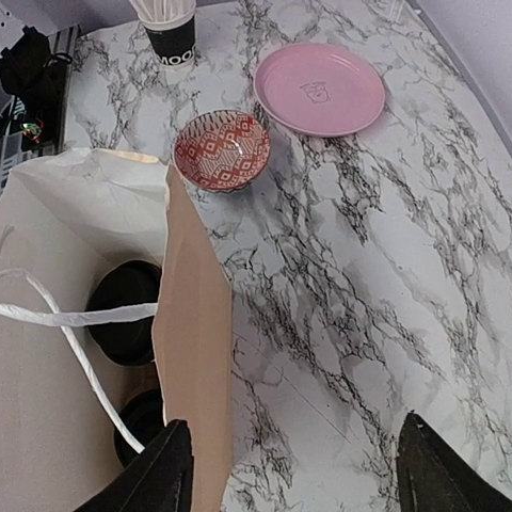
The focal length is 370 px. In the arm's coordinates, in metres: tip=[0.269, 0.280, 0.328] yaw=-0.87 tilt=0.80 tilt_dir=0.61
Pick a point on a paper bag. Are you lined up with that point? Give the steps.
Paper bag: at (79, 212)
Where the gripper would land if lowered vertically: (266, 396)
Error right in the picture: about -0.133 m
Error up in the picture: about 0.118 m
Picture right, in the arm's axes = (cos(yaw), sin(yaw)) = (cos(-0.87), sin(-0.87)) = (0.645, -0.764)
Picture up, in the arm's axes = (-sin(yaw), cos(yaw)) = (0.764, 0.645)
Move = error right * picture right + error up * picture up = -0.133 * (0.645, -0.764) + 0.118 * (0.764, 0.645) = (0.004, 0.178) m
Target = tip + move = (0.269, 0.280) + (0.004, 0.178) = (0.273, 0.458) m
Length of the move = sqrt(0.004^2 + 0.178^2) = 0.178 m
Lined up (within 0.02 m)? 0.178 >= 0.02, so no
